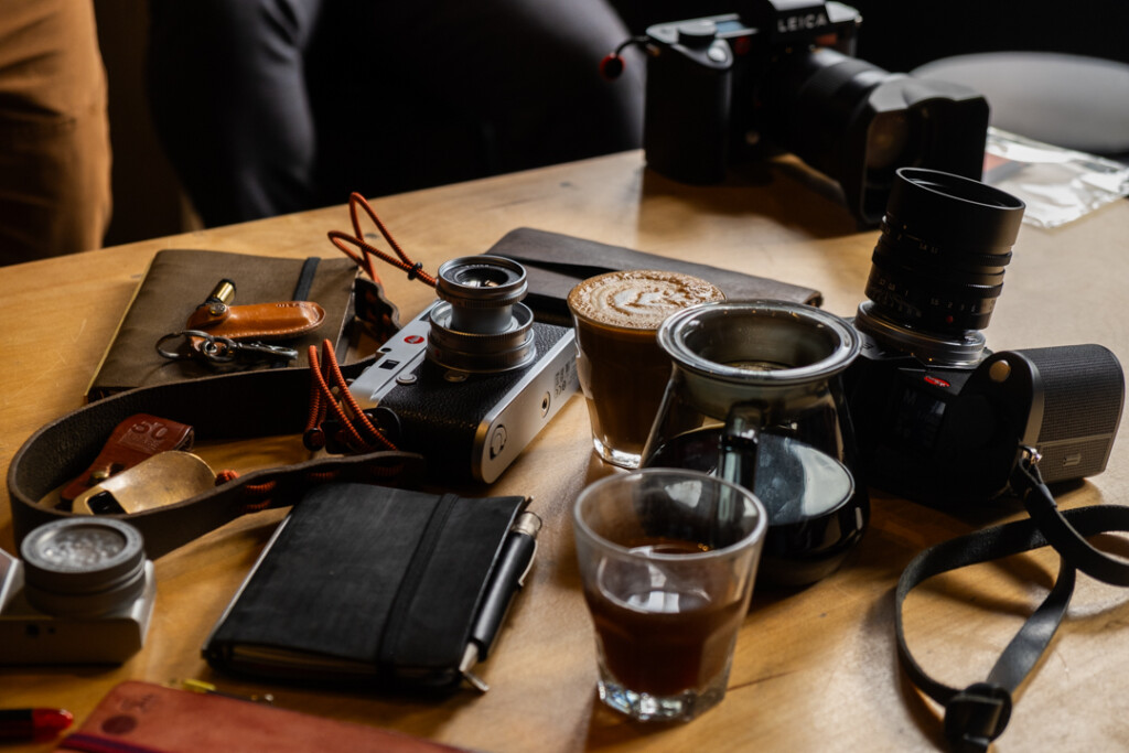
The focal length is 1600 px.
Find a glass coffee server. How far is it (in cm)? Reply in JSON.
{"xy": [769, 425], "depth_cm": 65.9}
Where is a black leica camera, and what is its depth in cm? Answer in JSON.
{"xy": [471, 373], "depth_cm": 77.3}
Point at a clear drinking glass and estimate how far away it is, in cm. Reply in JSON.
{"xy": [666, 585], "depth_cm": 61.0}
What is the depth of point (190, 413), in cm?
79.8
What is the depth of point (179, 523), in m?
0.70
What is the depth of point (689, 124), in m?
1.14
